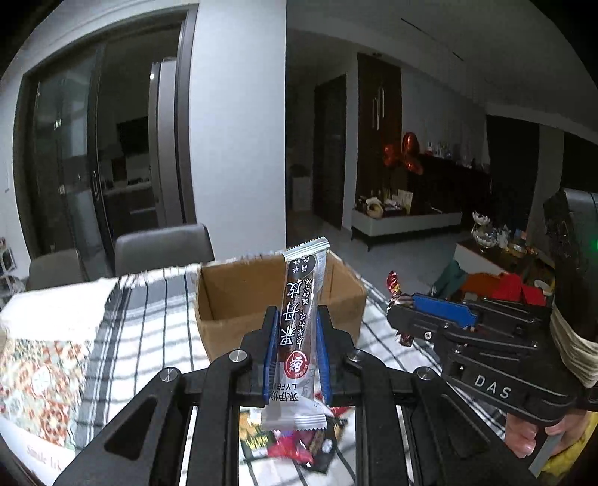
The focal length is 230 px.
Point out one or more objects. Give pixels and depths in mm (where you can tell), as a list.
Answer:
- open brown cardboard box (239,295): 407 mm
- patterned box (41,378)
- long brown-and-silver snack bar (301,318): 115 mm

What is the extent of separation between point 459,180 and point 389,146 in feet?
5.07

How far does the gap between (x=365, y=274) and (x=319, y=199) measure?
1826 mm

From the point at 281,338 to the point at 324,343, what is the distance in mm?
29

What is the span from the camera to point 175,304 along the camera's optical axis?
0.50 m

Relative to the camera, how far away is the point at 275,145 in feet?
4.36

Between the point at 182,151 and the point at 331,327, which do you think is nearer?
the point at 331,327

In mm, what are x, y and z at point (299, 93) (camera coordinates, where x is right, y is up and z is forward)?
(58, 2578, 3028)

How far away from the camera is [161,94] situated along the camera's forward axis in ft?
3.47

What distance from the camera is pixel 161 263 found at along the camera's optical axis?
674 mm

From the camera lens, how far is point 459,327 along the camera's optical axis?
10.4cm

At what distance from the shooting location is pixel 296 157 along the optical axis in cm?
356.8

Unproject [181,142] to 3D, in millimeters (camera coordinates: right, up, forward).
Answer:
(-679, 661, 1117)

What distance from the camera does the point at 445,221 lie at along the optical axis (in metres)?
2.76

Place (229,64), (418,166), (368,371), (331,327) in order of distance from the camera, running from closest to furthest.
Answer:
(368,371) < (331,327) < (229,64) < (418,166)

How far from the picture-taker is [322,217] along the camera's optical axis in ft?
11.56

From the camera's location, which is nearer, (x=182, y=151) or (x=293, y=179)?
(x=182, y=151)

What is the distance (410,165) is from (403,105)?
871 mm
